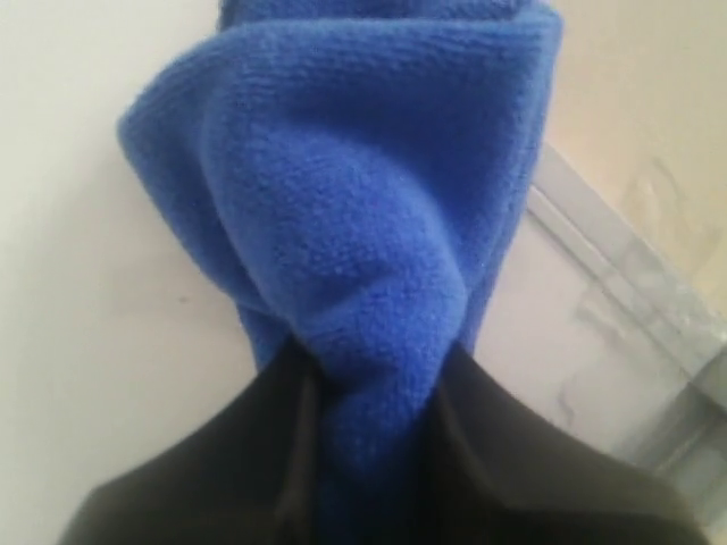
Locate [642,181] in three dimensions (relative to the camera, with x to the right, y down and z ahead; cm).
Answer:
(7.2, -1.7, 14.5)

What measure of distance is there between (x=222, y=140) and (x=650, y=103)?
0.361 ft

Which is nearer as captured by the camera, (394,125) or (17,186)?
(394,125)

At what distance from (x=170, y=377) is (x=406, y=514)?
74 millimetres

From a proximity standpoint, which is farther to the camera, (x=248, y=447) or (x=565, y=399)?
(x=565, y=399)

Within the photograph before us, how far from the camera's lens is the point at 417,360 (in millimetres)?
91

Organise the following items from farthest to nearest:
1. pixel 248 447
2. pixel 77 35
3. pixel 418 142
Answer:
pixel 77 35
pixel 418 142
pixel 248 447

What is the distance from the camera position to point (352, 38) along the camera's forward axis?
86 millimetres

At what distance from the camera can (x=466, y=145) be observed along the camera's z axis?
93 millimetres

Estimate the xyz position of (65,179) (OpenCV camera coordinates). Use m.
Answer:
(-0.071, -0.016, 0.136)

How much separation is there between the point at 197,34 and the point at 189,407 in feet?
0.31

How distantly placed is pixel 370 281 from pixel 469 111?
3.2 centimetres

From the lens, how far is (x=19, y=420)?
0.14 meters

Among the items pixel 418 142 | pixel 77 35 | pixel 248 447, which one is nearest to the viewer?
pixel 248 447

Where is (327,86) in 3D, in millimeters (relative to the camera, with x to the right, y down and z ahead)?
(-5, -25, 87)

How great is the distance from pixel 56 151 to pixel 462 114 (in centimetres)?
10.0

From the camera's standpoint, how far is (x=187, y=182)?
0.336 feet

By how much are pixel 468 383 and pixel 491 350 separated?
6.0cm

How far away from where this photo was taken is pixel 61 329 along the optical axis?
0.465 feet

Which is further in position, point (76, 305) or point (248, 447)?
point (76, 305)

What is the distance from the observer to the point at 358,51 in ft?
0.28

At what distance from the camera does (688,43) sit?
14.0 cm

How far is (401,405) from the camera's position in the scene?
0.09 meters
